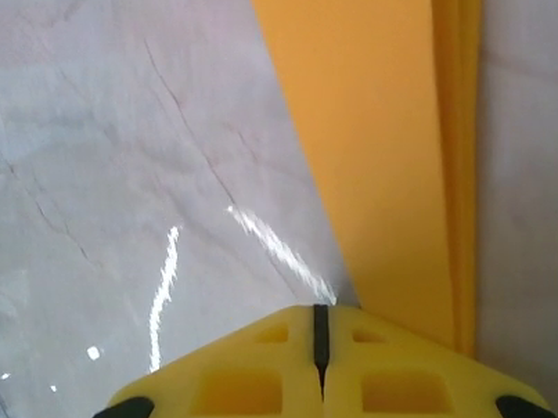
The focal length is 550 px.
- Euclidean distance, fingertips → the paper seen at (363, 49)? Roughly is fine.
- Around 5 cm to the paper seen at (363, 49).
